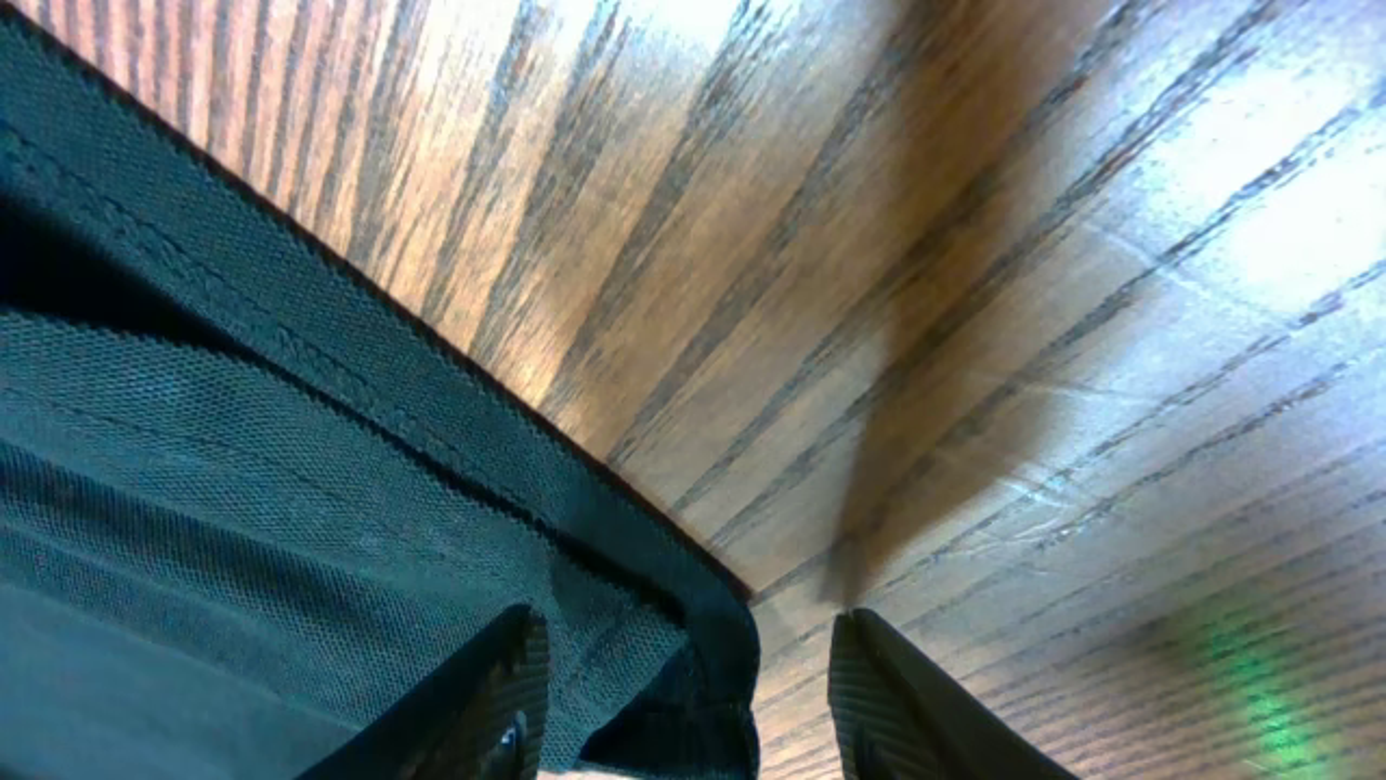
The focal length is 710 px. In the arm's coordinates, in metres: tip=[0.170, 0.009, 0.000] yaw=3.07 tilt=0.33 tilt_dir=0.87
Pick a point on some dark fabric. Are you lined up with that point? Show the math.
Dark fabric: pixel (291, 499)
Going straight down, the gripper lands at: (698, 588)
Gap right in the picture ≈ -0.061 m
Gap up in the picture ≈ 0.009 m
Picture right, in the arm's axes = (cos(yaw), sin(yaw)) = (cos(3.07), sin(3.07)) = (-0.997, 0.072)
Picture up, in the arm's axes = (-sin(yaw), cos(yaw)) = (-0.072, -0.997)
Move = gap right * picture right + gap up * picture up = -0.061 * (-0.997, 0.072) + 0.009 * (-0.072, -0.997) = (0.060, -0.013) m
New position = tip + move = (0.170, 0.009) + (0.060, -0.013) = (0.230, -0.004) m
Length of the move = sqrt(0.060^2 + (-0.013)^2) = 0.061 m
Lined up (within 0.02 m)? 0.061 >= 0.02, so no
